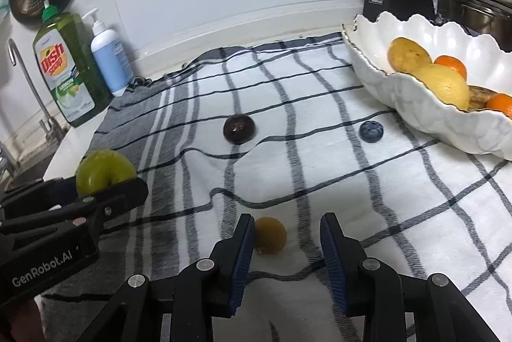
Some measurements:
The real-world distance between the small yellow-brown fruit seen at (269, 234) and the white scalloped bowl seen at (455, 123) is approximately 14.0cm.
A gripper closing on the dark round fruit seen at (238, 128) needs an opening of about 3.1cm.
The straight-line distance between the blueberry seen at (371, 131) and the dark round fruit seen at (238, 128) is 11.4cm.
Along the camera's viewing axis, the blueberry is 18.8cm out.
